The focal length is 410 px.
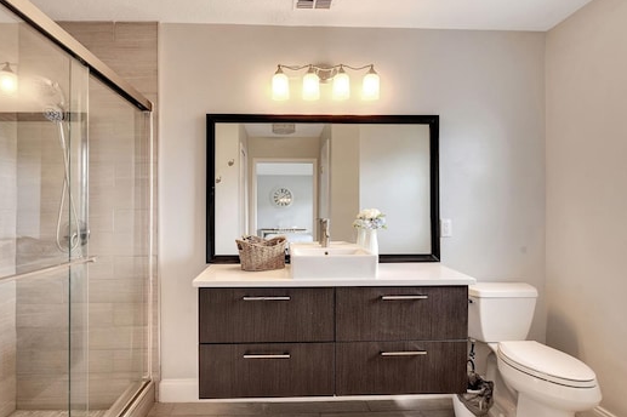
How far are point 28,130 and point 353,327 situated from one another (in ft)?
5.45

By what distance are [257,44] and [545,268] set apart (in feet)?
7.24

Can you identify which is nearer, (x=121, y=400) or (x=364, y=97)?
(x=121, y=400)

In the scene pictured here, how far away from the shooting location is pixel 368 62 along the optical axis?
250cm

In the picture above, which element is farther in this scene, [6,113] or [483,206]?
[483,206]

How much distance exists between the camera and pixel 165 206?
2391 mm

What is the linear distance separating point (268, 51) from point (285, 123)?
438mm

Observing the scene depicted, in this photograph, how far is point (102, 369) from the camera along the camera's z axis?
6.43 ft

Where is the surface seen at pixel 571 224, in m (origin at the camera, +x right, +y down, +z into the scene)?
(1.44, 0.09, 2.38)

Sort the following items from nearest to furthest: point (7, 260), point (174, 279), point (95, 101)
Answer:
point (7, 260) → point (95, 101) → point (174, 279)

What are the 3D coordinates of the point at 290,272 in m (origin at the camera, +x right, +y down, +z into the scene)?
(-0.12, 0.32, 2.06)

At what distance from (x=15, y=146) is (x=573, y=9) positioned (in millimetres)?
2841

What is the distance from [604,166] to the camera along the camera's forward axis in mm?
2136

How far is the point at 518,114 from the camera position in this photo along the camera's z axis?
2563 mm

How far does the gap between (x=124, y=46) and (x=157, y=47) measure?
19 centimetres

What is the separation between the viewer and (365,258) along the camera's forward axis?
6.53 feet

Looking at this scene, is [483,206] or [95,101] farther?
[483,206]

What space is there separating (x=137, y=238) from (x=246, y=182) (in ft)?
2.29

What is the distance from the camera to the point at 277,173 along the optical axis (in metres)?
2.45

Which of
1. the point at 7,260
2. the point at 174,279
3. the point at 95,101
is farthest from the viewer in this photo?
the point at 174,279

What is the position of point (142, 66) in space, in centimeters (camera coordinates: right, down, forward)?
(-101, -84, 237)

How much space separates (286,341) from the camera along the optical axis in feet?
6.36

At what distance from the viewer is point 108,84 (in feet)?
6.38
